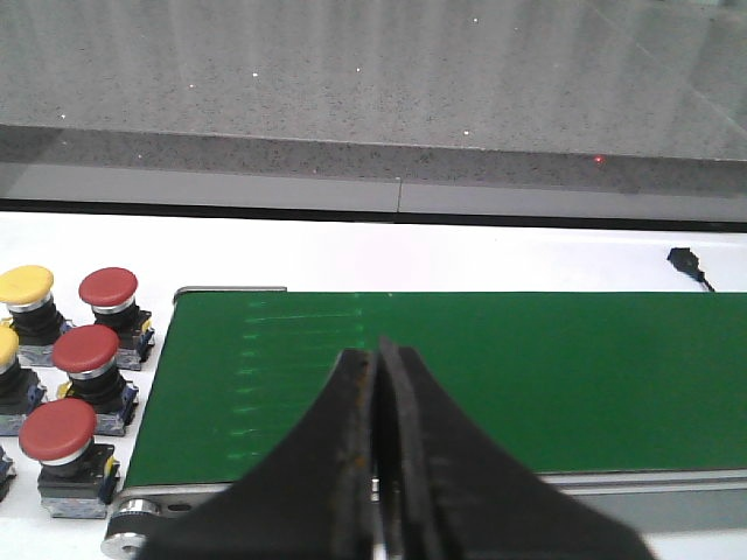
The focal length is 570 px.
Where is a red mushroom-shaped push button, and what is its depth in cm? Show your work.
Pixel: (55, 434)
Edges: (57, 400), (57, 463)
Size in pixels = 463 - 400 = 63 px
Real size ≈ 3.5 cm
Distance = focal length · real size / size in pixels = 570 · 3.5 / 63 = 31.7 cm
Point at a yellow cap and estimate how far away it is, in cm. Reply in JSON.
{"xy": [25, 285], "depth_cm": 39.8}
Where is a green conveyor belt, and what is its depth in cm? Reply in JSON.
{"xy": [585, 382], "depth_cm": 37.1}
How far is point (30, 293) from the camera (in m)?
0.394
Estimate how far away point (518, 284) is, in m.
0.553
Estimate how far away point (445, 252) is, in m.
0.584
